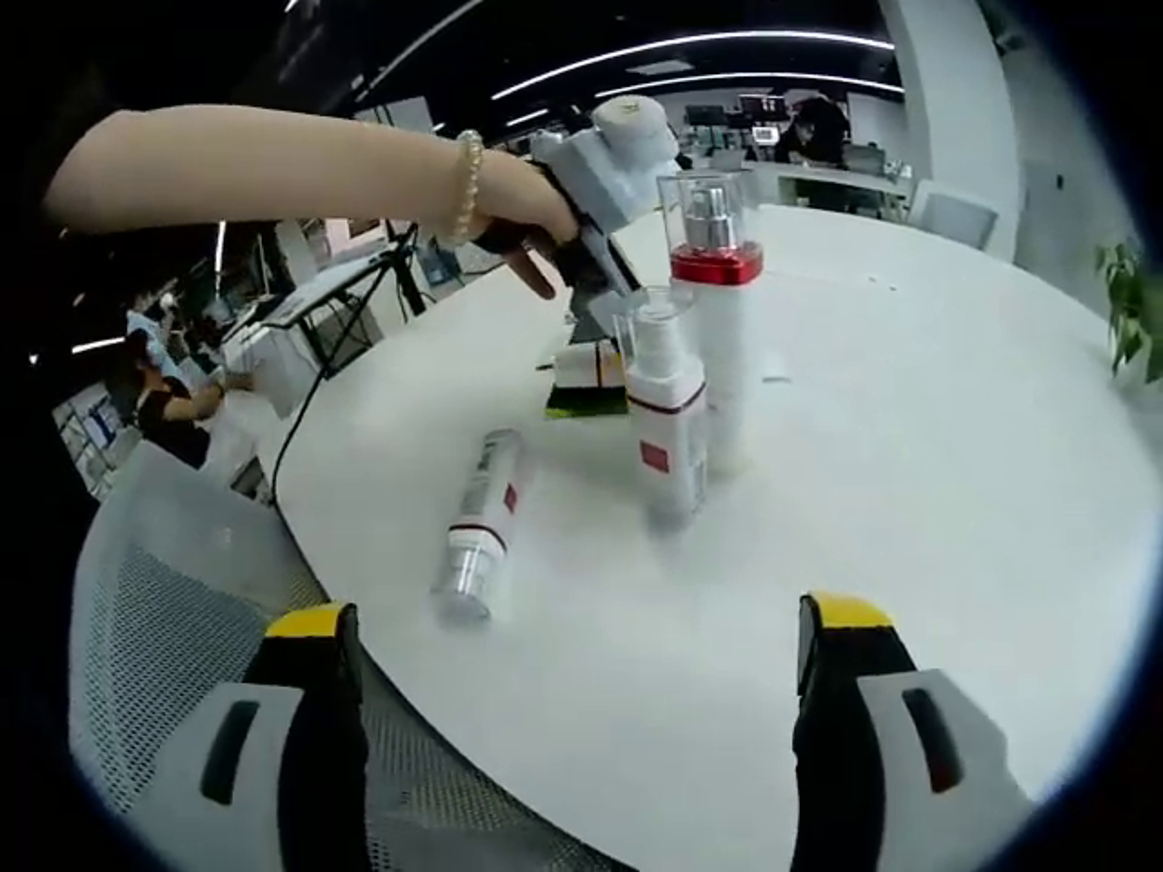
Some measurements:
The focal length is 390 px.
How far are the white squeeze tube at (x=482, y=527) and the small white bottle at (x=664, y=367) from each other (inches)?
4.9
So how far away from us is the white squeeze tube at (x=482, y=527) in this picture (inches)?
7.8
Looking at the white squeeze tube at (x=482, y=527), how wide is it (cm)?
3.2
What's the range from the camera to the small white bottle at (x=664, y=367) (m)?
0.142
